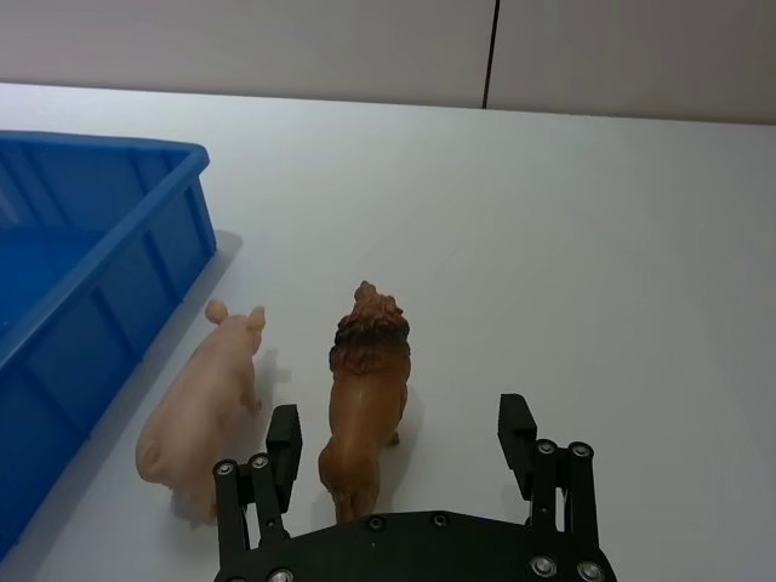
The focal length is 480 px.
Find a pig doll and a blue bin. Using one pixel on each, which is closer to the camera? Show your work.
Pig doll: pixel (204, 416), depth: about 18.5 cm
Blue bin: pixel (123, 150), depth: about 29.9 cm
Comparison: 18.5 < 29.9
Closer: pig doll
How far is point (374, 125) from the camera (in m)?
0.48
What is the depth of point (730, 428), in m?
0.23
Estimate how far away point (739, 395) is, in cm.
24.7
